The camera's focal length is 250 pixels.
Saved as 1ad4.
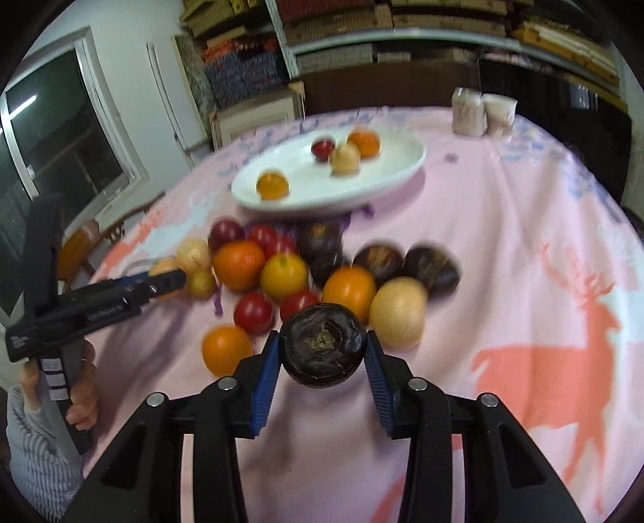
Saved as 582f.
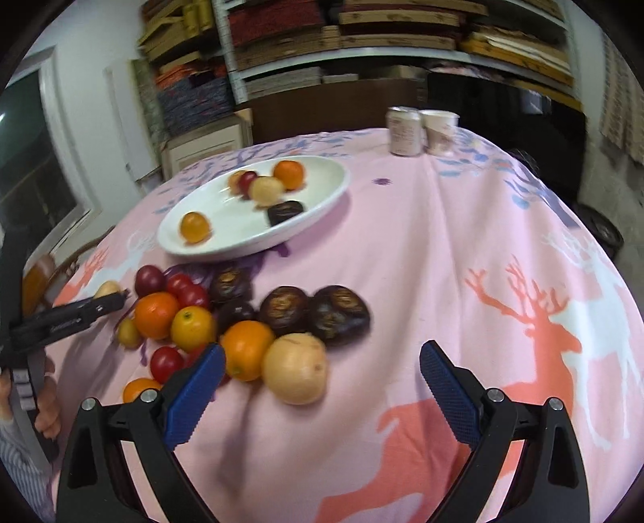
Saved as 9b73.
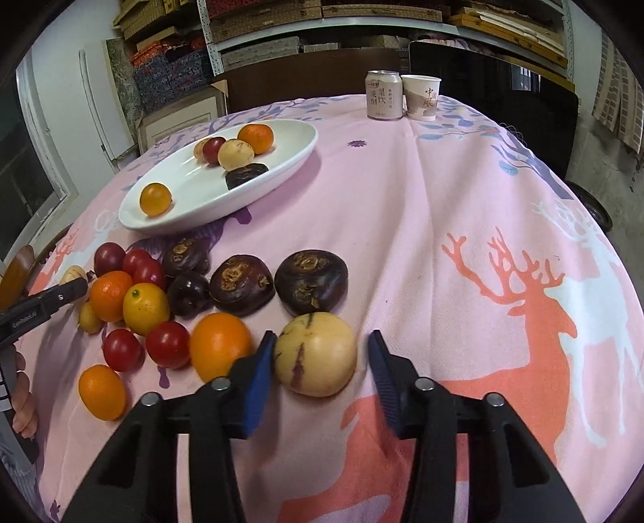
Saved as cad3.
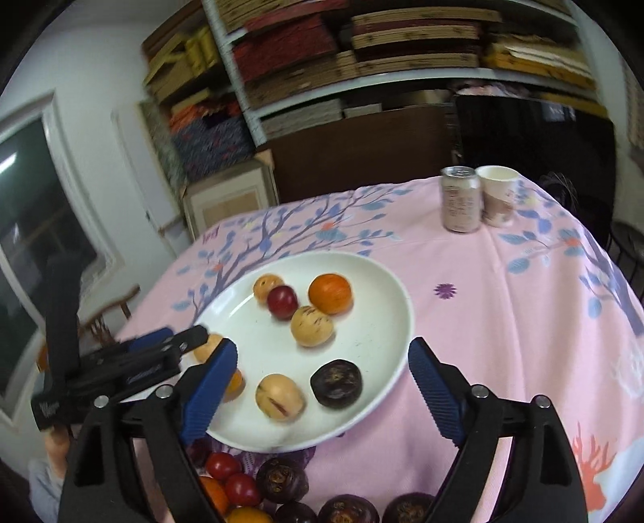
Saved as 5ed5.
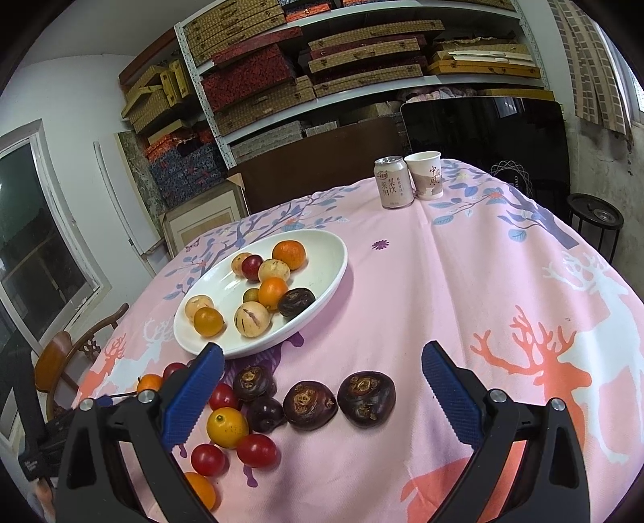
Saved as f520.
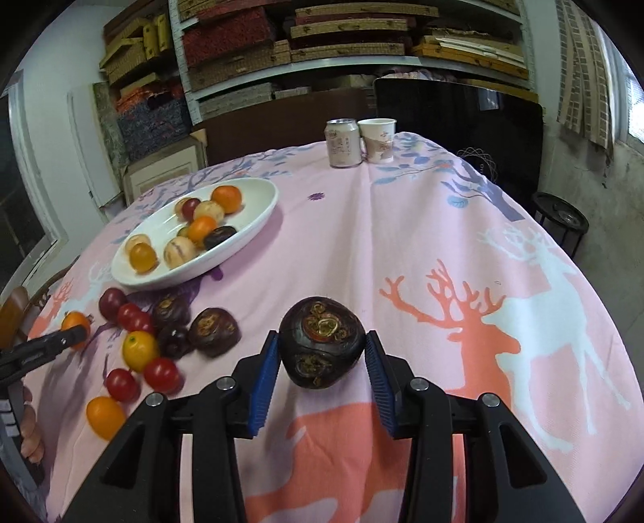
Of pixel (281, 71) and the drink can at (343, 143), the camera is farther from pixel (281, 71).
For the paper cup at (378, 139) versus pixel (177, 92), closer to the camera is the paper cup at (378, 139).
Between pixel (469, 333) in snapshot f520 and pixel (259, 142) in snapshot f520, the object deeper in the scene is pixel (259, 142) in snapshot f520.
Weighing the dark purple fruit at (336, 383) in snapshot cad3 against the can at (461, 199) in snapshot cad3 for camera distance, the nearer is the dark purple fruit.
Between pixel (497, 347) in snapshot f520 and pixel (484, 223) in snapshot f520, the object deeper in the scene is pixel (484, 223) in snapshot f520.
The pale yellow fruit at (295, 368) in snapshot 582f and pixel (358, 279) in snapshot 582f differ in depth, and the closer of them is the pale yellow fruit at (295, 368) in snapshot 582f.
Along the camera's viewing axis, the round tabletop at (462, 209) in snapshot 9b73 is 6.7 inches out.
